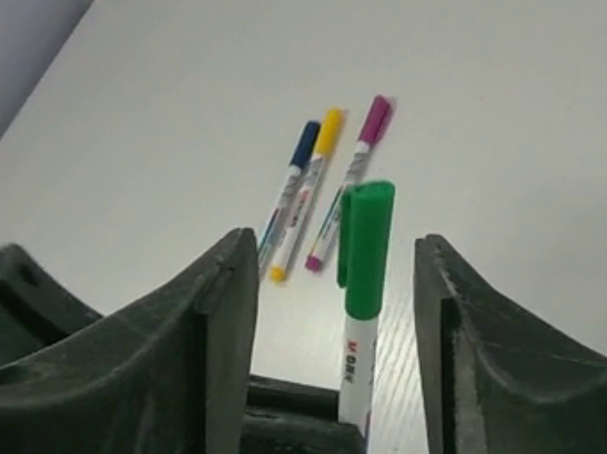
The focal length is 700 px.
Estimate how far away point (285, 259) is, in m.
0.476
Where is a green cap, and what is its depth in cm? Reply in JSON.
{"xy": [369, 203], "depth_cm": 19.0}
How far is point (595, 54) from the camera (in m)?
0.464
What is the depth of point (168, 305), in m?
0.101
